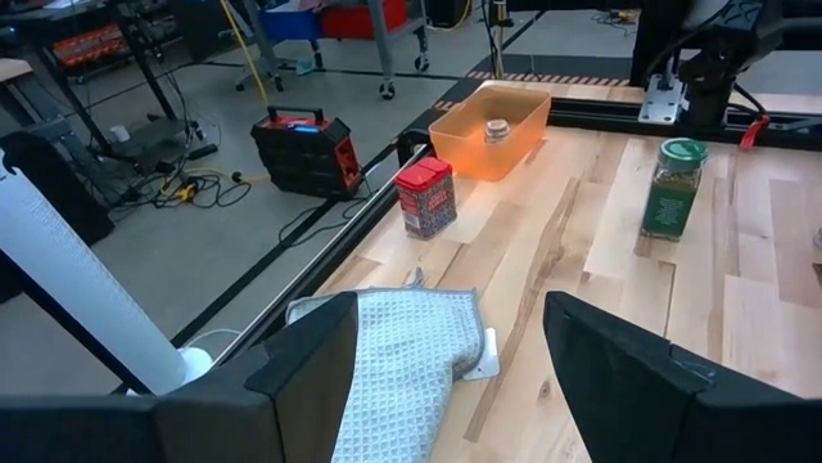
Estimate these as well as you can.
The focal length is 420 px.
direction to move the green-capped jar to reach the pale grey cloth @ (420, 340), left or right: left
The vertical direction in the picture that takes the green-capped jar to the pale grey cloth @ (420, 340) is down.
